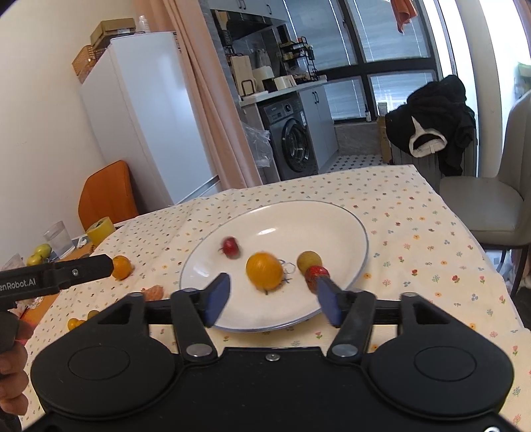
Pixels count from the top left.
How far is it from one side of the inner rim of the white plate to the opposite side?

7.4 inches.

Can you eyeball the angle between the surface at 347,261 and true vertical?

50 degrees.

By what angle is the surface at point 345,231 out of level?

39 degrees.

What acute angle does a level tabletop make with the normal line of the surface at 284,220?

50 degrees.

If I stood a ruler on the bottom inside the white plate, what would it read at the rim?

1.3 inches.

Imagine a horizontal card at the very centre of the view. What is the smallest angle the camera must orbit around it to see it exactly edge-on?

26 degrees.

